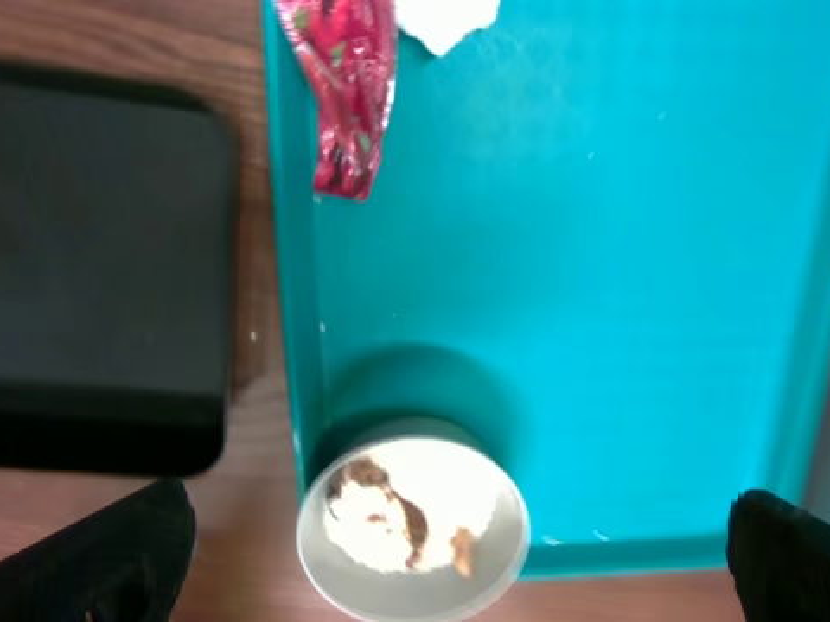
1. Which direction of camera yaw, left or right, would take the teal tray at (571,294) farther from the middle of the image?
Left.
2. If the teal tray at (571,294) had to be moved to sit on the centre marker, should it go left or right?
Left.
